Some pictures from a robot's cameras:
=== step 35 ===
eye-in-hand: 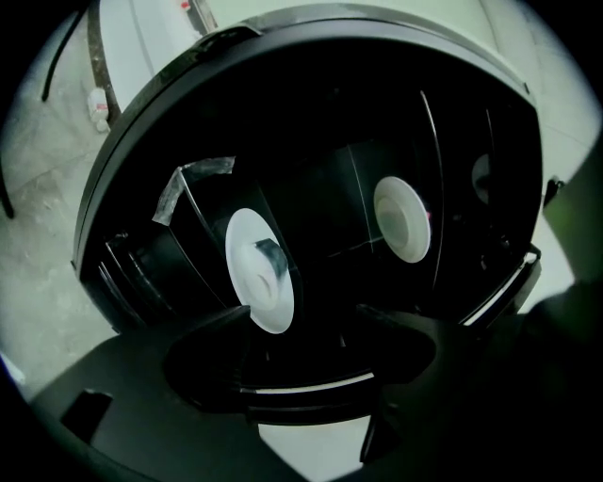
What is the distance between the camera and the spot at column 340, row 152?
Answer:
The depth of the spot at column 340, row 152 is 26.2 centimetres.
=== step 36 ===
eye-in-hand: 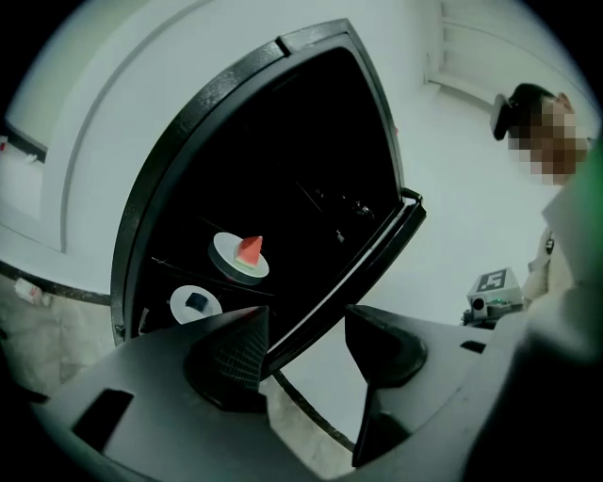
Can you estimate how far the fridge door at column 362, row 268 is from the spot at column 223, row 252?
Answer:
As the crow flies, the spot at column 223, row 252 to the fridge door at column 362, row 268 is 30.3 centimetres.
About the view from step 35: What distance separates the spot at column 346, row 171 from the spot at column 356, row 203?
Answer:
As the crow flies, the spot at column 346, row 171 to the spot at column 356, row 203 is 7.8 centimetres.
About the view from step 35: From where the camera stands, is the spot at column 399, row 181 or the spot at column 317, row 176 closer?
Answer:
Weighing the spot at column 399, row 181 against the spot at column 317, row 176 for camera distance, the nearer is the spot at column 399, row 181.
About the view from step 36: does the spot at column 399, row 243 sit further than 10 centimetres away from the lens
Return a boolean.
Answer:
true
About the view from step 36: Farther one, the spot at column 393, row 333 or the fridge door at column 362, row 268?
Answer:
Given the spot at column 393, row 333 and the fridge door at column 362, row 268, the farther one from the lens is the fridge door at column 362, row 268.
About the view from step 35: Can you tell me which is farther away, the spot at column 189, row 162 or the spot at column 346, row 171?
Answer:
Looking at the spot at column 189, row 162 and the spot at column 346, row 171, the one further back is the spot at column 346, row 171.
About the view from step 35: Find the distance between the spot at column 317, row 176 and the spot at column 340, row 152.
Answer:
In the real scene, the spot at column 317, row 176 and the spot at column 340, row 152 are separated by 7.0 centimetres, point to point.
